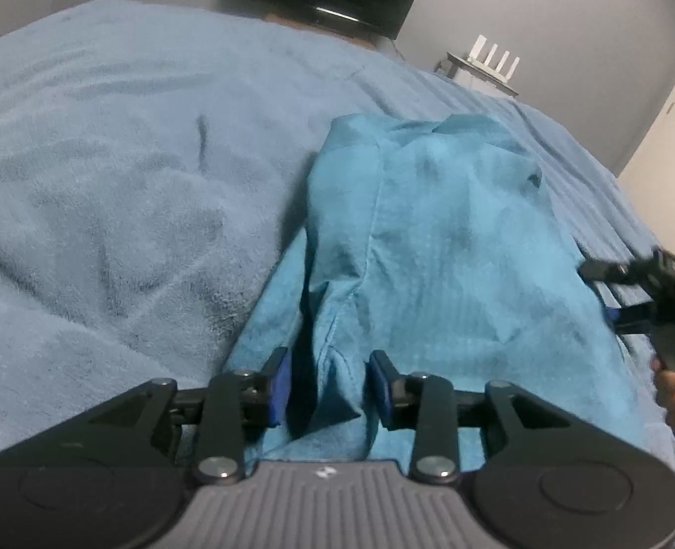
blanket position in the image = (94, 178)
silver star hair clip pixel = Not visible.
